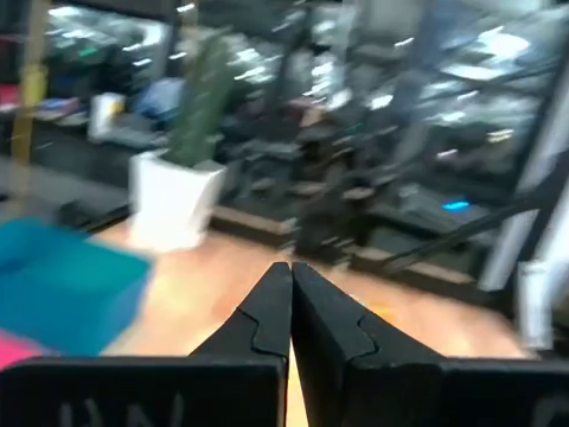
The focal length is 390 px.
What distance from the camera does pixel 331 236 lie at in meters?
0.77

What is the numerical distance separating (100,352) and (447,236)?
2.114 feet

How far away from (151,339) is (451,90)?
2.23 meters

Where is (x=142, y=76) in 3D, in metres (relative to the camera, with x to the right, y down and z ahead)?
(-0.972, -0.938, 2.561)

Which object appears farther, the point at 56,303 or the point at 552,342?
the point at 552,342

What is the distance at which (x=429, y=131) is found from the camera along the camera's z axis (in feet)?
7.38

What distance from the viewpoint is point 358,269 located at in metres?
0.78

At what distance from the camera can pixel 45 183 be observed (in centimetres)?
331.0

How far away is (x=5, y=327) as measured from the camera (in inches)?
13.46

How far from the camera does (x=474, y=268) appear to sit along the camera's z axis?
92.2 centimetres

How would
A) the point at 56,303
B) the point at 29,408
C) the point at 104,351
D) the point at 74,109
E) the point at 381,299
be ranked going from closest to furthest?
1. the point at 29,408
2. the point at 56,303
3. the point at 104,351
4. the point at 381,299
5. the point at 74,109

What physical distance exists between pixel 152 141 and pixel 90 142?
33.6 cm

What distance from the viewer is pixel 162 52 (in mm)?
2523

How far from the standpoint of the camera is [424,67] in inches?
82.94

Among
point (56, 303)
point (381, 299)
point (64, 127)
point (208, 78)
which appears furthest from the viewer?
point (64, 127)

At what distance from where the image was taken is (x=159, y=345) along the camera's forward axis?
0.40 meters

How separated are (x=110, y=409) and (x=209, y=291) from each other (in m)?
0.52

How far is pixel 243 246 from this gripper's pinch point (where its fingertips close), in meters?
0.66

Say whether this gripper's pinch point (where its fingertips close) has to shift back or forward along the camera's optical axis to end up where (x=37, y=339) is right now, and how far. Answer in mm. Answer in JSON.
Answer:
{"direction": "forward", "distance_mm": 231}

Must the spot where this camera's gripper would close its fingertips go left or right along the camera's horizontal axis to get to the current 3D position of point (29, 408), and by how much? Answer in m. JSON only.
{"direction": "left", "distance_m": 0.025}

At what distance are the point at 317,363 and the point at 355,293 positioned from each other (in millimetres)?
625

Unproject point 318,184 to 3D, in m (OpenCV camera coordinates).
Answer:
(0.051, -0.045, 0.601)

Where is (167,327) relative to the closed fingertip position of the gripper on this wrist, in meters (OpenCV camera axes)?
(-0.137, 0.112, 0.324)

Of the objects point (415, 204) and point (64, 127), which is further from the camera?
point (64, 127)

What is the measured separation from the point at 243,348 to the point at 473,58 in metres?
2.45

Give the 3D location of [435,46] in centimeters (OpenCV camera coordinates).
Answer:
(79.6, -88.3, 210.3)
